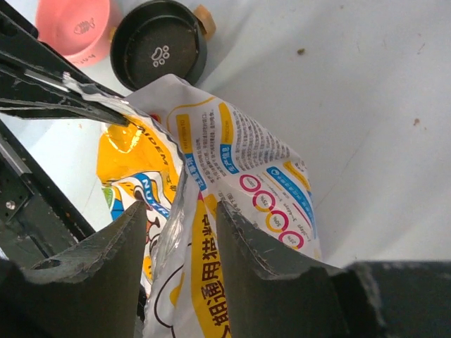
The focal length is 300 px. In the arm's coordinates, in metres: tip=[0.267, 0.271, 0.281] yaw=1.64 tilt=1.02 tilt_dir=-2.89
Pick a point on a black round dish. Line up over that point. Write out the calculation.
Black round dish: at (158, 44)
Going straight down, the gripper lands at: (239, 205)
Gap right in the image ≈ -0.104 m
Gap up in the image ≈ 0.224 m
Image right, in the arm's axes = (cos(yaw), sin(yaw)) = (cos(1.64), sin(1.64)) = (-0.069, 0.998)
Image up, in the arm's axes = (-sin(yaw), cos(yaw)) = (-0.998, -0.069)
Move = gap right * image right + gap up * image up = -0.104 * (-0.069, 0.998) + 0.224 * (-0.998, -0.069) = (-0.216, -0.119) m
Goal = tip + move = (0.267, 0.271) + (-0.216, -0.119) = (0.051, 0.152) m
Distance to move = sqrt((-0.216)^2 + (-0.119)^2) = 0.247 m
Lined up to begin with (within 0.02 m)? 0.247 >= 0.02, so no
